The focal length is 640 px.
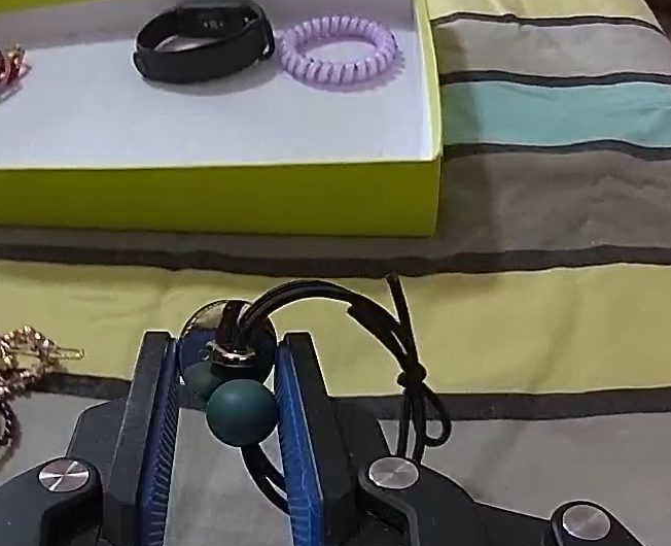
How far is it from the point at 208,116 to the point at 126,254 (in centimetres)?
7.6

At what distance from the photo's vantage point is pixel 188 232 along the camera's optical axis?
218 millimetres

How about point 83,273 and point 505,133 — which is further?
point 505,133

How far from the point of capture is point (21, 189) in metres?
0.202

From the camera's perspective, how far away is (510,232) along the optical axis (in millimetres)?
210

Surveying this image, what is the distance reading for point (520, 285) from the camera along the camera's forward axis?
0.647 feet

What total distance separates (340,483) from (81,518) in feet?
0.108

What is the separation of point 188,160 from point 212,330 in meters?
0.139

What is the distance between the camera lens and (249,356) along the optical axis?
0.371 ft

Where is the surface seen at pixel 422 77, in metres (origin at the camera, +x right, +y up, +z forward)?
(0.039, 0.082, 0.260)

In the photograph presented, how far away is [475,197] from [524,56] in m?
0.099

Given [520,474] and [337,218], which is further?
[337,218]

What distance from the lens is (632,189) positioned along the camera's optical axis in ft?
0.711

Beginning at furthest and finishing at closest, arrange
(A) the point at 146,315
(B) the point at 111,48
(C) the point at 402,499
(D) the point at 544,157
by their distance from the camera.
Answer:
(B) the point at 111,48 → (D) the point at 544,157 → (A) the point at 146,315 → (C) the point at 402,499

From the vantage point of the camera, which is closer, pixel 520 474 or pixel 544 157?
pixel 520 474

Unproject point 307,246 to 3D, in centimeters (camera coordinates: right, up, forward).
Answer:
(-0.9, 0.9, 21.2)

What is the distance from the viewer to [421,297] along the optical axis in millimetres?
198

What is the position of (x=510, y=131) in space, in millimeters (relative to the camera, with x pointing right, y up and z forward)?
(71, 54, 240)

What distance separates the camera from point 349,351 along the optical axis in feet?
0.616

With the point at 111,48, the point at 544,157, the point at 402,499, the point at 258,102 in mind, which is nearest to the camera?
the point at 402,499

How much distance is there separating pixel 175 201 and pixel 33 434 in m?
0.088

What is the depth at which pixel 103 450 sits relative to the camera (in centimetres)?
8.5

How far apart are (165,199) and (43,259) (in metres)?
0.055
